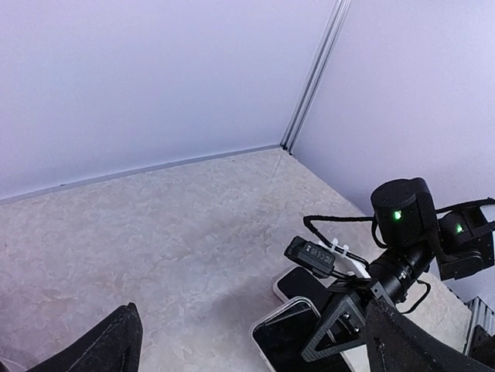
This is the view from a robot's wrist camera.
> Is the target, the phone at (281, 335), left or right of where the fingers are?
right
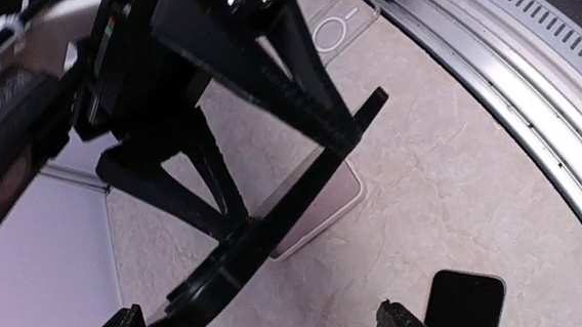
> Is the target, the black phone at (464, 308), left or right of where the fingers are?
right
